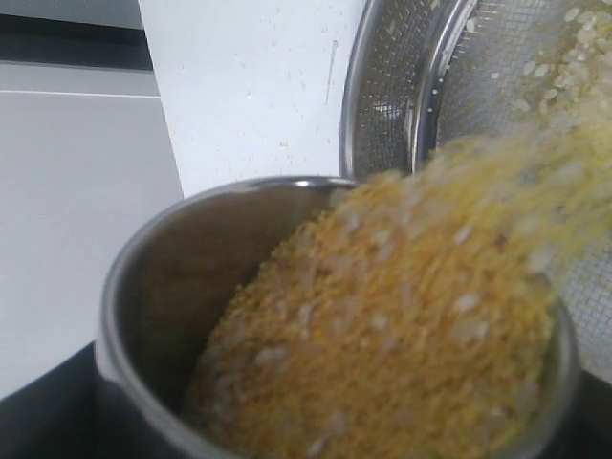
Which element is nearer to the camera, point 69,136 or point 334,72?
point 334,72

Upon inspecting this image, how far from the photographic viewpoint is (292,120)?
1.047 ft

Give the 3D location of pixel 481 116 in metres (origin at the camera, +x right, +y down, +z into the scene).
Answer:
(0.071, -0.037, 0.190)

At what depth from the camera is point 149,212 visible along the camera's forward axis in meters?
0.917

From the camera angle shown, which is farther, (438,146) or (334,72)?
(334,72)

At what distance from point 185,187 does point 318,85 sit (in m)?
0.251

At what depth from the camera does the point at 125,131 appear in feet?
3.129

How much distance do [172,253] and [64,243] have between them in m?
0.809

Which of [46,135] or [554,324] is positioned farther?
[46,135]

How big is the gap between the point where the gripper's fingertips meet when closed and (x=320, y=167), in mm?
185

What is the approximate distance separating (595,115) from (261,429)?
142 millimetres

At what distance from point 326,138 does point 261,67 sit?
95 mm

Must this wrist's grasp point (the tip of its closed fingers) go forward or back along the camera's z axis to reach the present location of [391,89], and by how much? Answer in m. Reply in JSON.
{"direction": "forward", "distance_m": 0.079}

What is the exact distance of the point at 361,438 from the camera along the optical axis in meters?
0.063

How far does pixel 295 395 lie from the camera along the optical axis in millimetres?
75

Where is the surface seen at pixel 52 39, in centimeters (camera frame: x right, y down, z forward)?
(-48.1, -32.2, 90.8)

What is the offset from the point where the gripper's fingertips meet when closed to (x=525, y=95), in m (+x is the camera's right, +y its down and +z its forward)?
(0.079, -0.073, 0.055)

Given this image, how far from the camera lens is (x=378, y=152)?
204mm

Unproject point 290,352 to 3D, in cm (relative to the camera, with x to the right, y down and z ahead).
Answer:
(-0.3, 2.7, 8.8)

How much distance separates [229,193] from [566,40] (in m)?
0.129

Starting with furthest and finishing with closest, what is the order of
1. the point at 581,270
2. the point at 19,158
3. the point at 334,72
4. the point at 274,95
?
the point at 19,158, the point at 274,95, the point at 334,72, the point at 581,270

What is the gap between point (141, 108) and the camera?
3.262ft

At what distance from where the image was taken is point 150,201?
927 millimetres

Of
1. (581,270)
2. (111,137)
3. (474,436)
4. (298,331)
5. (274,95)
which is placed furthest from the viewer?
(111,137)

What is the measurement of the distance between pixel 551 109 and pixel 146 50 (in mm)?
1011

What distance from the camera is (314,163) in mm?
301

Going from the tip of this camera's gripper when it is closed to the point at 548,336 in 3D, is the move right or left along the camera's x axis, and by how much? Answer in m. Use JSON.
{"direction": "right", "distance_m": 0.038}
